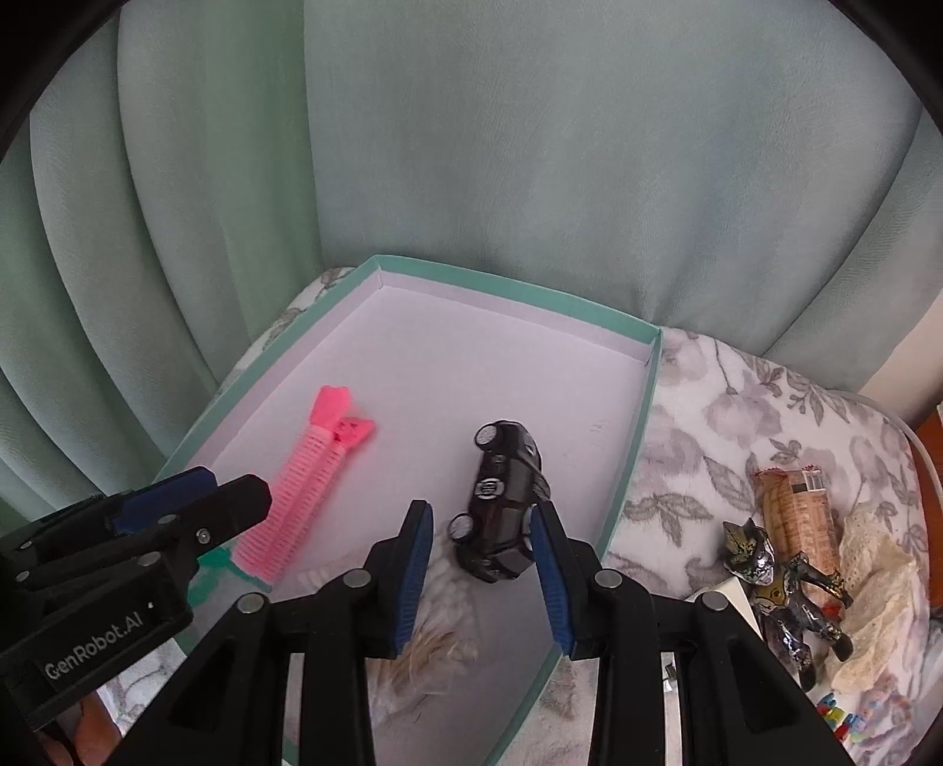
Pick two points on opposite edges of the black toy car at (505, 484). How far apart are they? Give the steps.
Real size ≈ 6.8 cm
Edge pixels: (481, 579), (521, 424)
Size in the image = √((521 − 481)² + (579 − 424)²) = 160 px
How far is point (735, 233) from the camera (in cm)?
16.1
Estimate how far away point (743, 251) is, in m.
0.17
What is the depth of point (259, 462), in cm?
19.3
